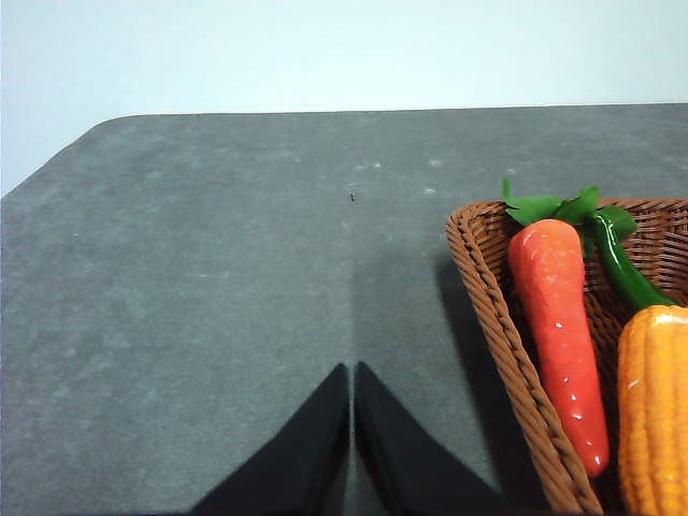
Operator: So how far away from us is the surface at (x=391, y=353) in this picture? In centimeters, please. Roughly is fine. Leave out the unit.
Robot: 30
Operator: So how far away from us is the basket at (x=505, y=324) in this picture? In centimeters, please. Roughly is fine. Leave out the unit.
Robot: 22
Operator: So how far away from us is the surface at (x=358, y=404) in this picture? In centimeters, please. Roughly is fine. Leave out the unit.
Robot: 10
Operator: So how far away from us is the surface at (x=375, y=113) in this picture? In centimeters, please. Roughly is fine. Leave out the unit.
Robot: 72
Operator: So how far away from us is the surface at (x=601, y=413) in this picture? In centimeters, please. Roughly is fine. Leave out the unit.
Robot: 22
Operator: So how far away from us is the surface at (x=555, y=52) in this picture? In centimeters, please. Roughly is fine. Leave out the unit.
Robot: 69
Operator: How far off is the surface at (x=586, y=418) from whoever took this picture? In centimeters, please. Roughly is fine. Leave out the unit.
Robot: 22
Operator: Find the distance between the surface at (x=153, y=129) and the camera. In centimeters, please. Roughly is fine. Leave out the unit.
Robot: 67
